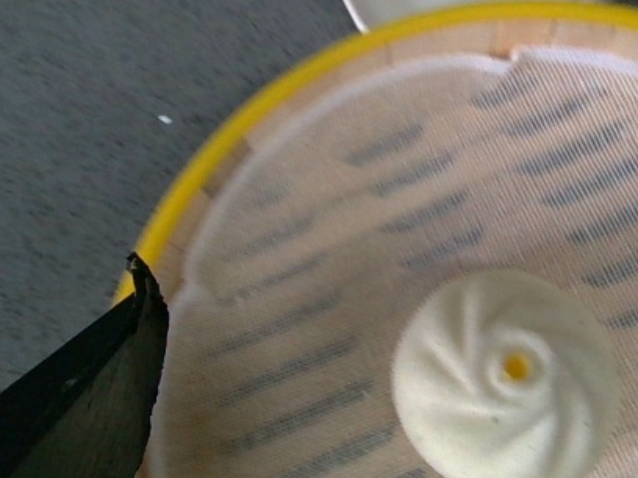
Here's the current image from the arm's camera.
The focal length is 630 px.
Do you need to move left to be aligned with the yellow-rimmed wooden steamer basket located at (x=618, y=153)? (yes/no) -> no
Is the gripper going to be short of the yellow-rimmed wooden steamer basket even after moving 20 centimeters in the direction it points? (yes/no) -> no
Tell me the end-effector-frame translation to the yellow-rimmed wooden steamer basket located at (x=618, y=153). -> right by 7.3 centimeters, down by 2.4 centimeters and forward by 9.8 centimeters
